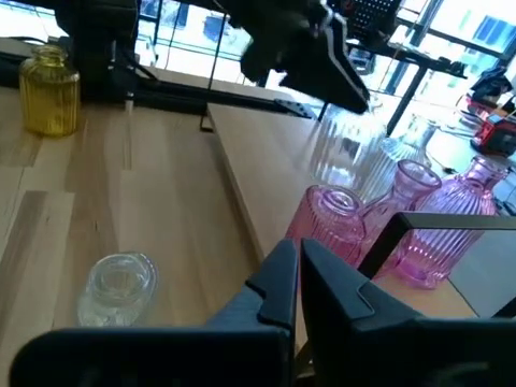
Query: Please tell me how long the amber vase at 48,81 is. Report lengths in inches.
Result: Around 4.0in long.
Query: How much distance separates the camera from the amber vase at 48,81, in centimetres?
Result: Estimated at 38.5cm.
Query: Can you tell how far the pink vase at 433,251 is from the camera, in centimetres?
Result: It's 31.6cm away.
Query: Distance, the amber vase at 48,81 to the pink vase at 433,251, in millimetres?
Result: roughly 437mm
